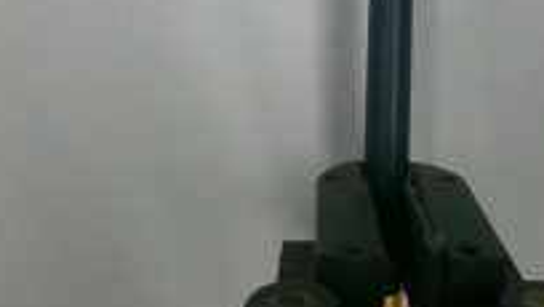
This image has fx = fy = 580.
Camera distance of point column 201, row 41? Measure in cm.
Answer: 10.7
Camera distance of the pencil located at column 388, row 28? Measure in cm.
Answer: 9.1
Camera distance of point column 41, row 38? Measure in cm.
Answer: 10.8
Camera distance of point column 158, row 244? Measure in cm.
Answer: 11.8
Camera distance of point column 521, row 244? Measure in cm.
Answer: 11.5
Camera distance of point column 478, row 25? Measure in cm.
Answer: 10.5
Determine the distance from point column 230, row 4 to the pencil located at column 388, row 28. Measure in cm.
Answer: 3.0
